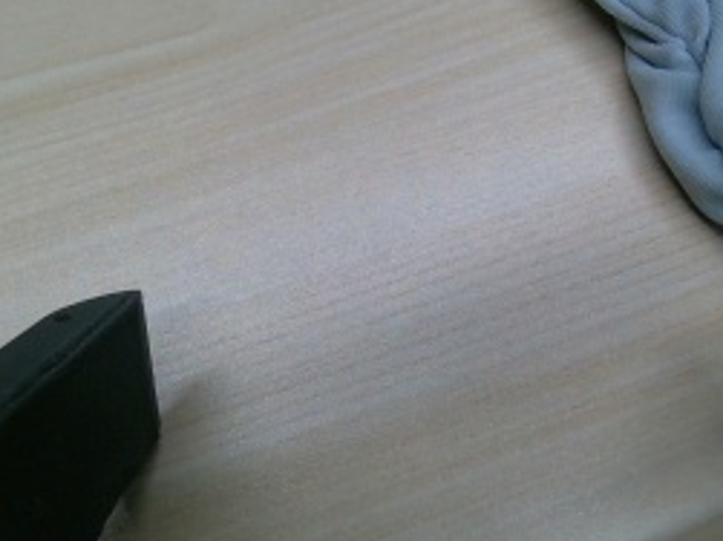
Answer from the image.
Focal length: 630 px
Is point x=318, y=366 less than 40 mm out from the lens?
no

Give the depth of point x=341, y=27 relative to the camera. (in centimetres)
13.6

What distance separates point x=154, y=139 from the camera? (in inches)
4.9

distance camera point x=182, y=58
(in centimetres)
13.4

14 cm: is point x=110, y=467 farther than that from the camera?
no

